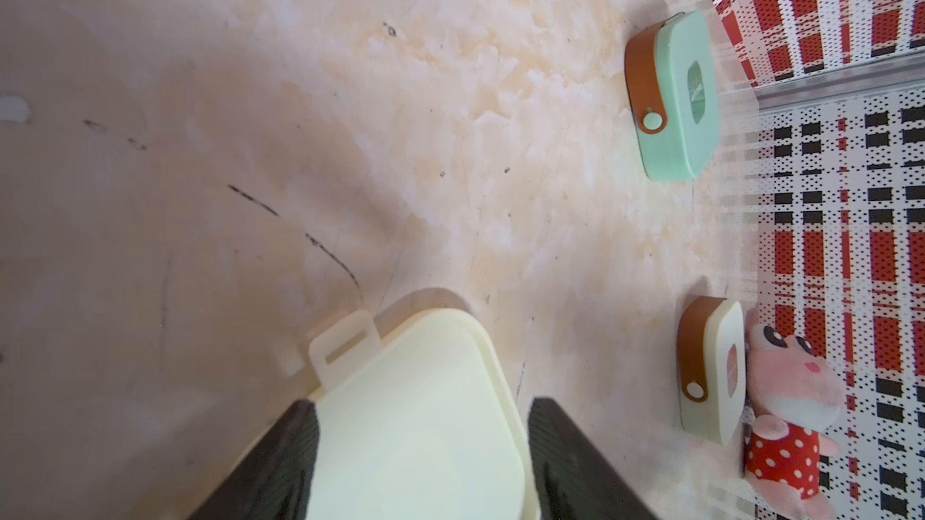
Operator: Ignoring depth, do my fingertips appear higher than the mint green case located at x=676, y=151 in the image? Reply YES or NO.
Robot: NO.
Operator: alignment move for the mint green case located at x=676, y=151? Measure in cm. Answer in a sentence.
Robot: To aim the arm at the mint green case, jog it 17.7 centimeters to the right and 1.3 centimeters up.
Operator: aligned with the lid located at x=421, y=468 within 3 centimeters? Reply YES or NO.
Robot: NO
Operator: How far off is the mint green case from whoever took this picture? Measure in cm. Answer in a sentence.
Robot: The range from the camera to the mint green case is 24.9 centimeters.
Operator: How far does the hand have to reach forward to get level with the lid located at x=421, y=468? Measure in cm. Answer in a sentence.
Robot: The approach depth from the fingertips to the lid located at x=421, y=468 is about 1.4 centimeters.
